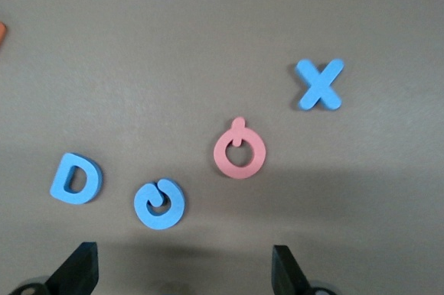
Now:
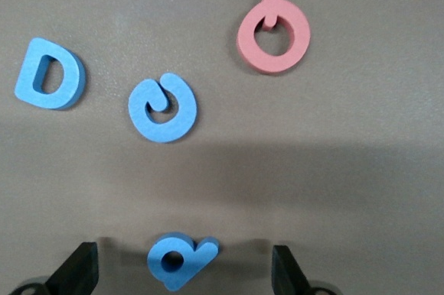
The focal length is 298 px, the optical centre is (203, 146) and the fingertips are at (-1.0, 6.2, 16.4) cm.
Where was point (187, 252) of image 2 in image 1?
out of view
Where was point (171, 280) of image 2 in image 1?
out of view
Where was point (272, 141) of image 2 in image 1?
[242, 224]
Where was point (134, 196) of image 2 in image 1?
[136, 269]
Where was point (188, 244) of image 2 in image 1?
out of view
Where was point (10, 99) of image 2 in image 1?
[46, 197]
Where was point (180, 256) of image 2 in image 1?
out of view
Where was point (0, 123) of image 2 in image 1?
[37, 214]
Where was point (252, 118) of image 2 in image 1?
[226, 209]
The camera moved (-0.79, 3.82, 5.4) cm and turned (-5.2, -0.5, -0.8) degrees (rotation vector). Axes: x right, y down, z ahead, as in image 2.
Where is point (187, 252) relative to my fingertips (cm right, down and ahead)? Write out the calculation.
In image 1: out of view, so can't triangulate
Depth ≈ 14.7 cm
Right of the camera = (x - centre x) * depth / focal length = (187 - 203) * 14.7 / 298 = -0.8 cm
Down from the camera = (y - centre y) * depth / focal length = (252 - 146) * 14.7 / 298 = 5.2 cm
Offset = (right, down, depth) - fingertips = (-0.8, 5.2, 14.7) - (-1.0, 6.2, 16.4) = (0.2, -1.0, -1.7) cm
Between the fingers? maybe
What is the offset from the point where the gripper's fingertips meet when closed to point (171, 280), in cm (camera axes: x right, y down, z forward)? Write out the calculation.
In image 1: out of view, so can't triangulate
Depth ≈ 14.8 cm
Right of the camera = (x - centre x) * depth / focal length = (171 - 203) * 14.8 / 298 = -1.6 cm
Down from the camera = (y - centre y) * depth / focal length = (280 - 146) * 14.8 / 298 = 6.7 cm
Offset = (right, down, depth) - fingertips = (-1.6, 6.7, 14.8) - (-1.0, 6.2, 16.4) = (-0.6, 0.5, -1.6) cm
Between the fingers? yes
